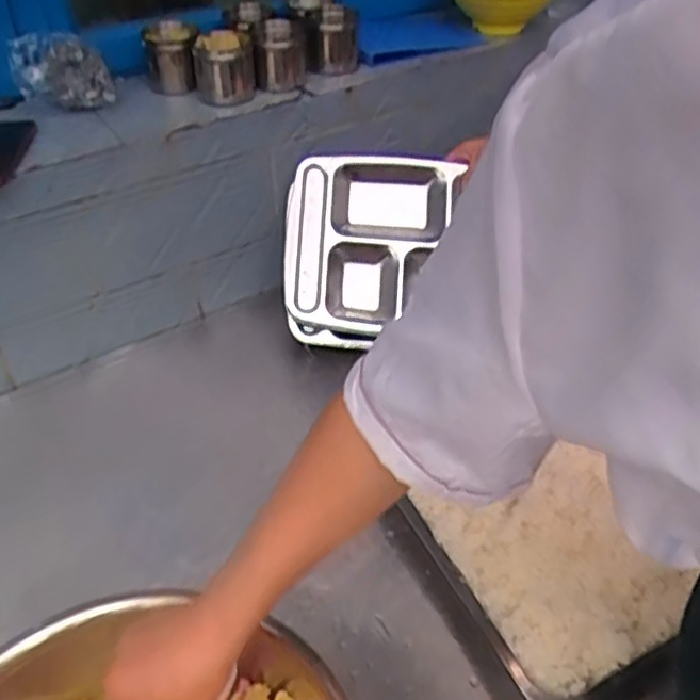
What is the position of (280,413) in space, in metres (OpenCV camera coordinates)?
(-0.092, 0.085, 0.936)

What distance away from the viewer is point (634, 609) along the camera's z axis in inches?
27.33

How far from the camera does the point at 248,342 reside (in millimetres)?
1032

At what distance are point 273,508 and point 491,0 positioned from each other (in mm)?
963

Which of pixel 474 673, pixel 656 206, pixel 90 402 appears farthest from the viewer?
pixel 90 402

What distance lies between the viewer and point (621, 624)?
2.187ft

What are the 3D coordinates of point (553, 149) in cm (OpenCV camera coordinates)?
(8.1, -8.0, 27.6)

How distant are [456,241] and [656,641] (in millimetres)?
506

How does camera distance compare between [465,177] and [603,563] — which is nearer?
[603,563]

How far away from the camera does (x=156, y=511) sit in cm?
80.2

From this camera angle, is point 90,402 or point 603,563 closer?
point 603,563

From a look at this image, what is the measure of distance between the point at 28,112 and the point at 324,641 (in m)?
0.726

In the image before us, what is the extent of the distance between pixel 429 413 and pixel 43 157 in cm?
62.5

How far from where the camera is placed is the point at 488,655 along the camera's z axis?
70.0 cm

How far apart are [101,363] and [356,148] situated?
48.2cm

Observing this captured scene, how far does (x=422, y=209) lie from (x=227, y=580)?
984mm

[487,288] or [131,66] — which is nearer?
[487,288]

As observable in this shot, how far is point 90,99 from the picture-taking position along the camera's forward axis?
0.886 metres

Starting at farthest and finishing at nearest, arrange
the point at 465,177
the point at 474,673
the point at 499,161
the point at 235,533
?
1. the point at 465,177
2. the point at 235,533
3. the point at 474,673
4. the point at 499,161

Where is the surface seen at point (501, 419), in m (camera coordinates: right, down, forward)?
(0.075, 0.034, 0.348)

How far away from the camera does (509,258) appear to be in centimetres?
30.9

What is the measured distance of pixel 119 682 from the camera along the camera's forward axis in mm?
479

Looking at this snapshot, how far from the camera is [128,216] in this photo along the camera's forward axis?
2.905ft
